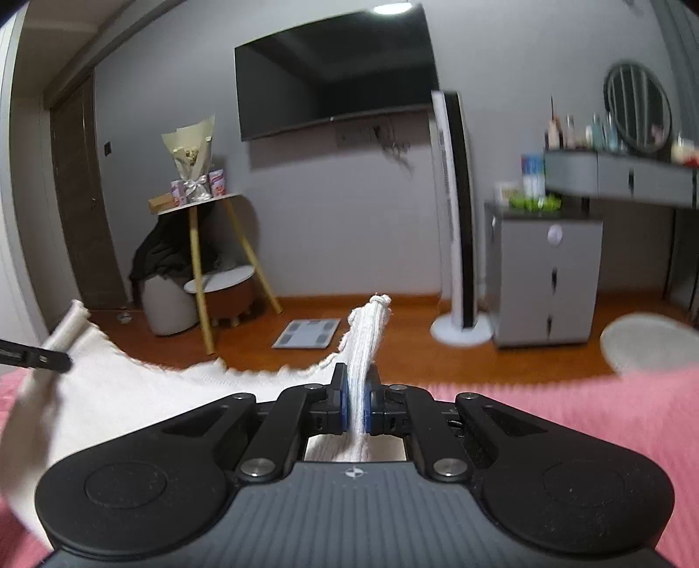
[INFO] farther one between the point at [184, 103] and the point at [542, 146]: The point at [184, 103]
[INFO] the point at [566, 373] distance from viewpoint: 3.1 feet
[INFO] the point at [507, 152] distance to camera: 3.8 feet
